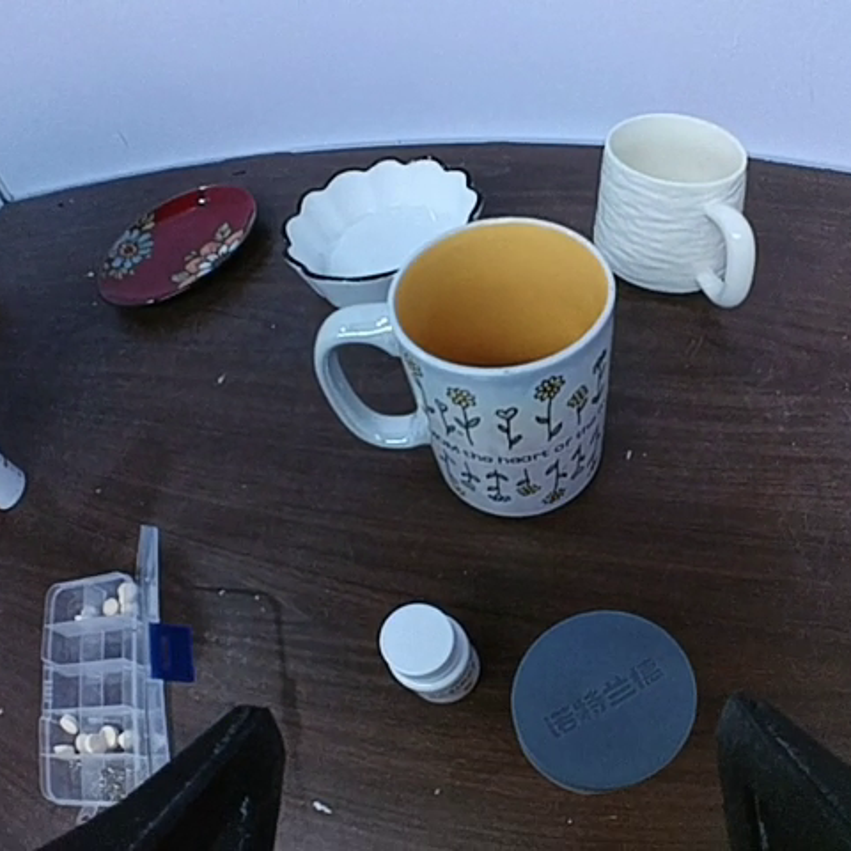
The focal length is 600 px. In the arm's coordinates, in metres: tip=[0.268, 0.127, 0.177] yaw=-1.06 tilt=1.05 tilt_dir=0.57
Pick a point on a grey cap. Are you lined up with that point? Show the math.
Grey cap: at (605, 687)
Where the gripper would land if it went straight down: (522, 762)
Offset right in the picture ≈ 0.023 m
Offset up in the picture ≈ 0.020 m
Picture right, in the arm's axes = (cos(yaw), sin(yaw)) = (cos(-1.06), sin(-1.06)) = (0.489, -0.872)
Picture up, in the arm's axes = (-sin(yaw), cos(yaw)) = (0.872, 0.489)
Move = offset right × picture right + offset up × picture up = 0.023 × (0.489, -0.872) + 0.020 × (0.872, 0.489) = (0.029, -0.010) m
New position = tip + move = (0.268, 0.127) + (0.029, -0.010) = (0.297, 0.117) m
Distance to move = √(0.029² + (-0.010)²) = 0.031 m
Lined up (within 0.02 m)? 0.031 ≥ 0.02, so no
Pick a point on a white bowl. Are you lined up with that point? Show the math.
White bowl: at (360, 226)
Where the gripper would land if it went straight down: (522, 762)
Offset right in the picture ≈ -0.115 m
Offset up in the picture ≈ 0.366 m
Picture right, in the arm's axes = (cos(yaw), sin(yaw)) = (cos(-1.06), sin(-1.06)) = (0.489, -0.872)
Picture up, in the arm's axes = (-sin(yaw), cos(yaw)) = (0.872, 0.489)
Move = offset right × picture right + offset up × picture up = -0.115 × (0.489, -0.872) + 0.366 × (0.872, 0.489) = (0.263, 0.279) m
New position = tip + move = (0.268, 0.127) + (0.263, 0.279) = (0.531, 0.406) m
Distance to move = √(0.263² + 0.279²) = 0.383 m
Lined up (within 0.02 m)? 0.383 ≥ 0.02, so no
